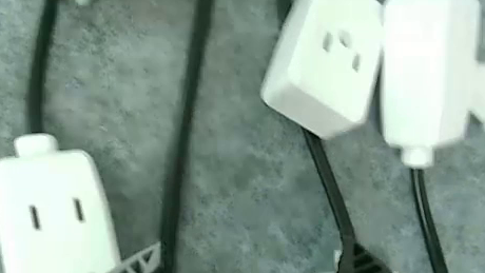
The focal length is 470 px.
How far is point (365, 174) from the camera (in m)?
0.179
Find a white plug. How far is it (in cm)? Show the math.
Pixel: (431, 26)
Opposite edges: (381, 77), (474, 80)
Size in pixels = √((474 − 381)² + (80 − 77)²) = 93 px
Physical size ≈ 3.3 cm
Distance from the camera = focal length × physical size ÷ size in pixels = 470 × 3.3 ÷ 93 = 16.7 cm
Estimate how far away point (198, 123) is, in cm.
16.9
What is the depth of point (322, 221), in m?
0.173
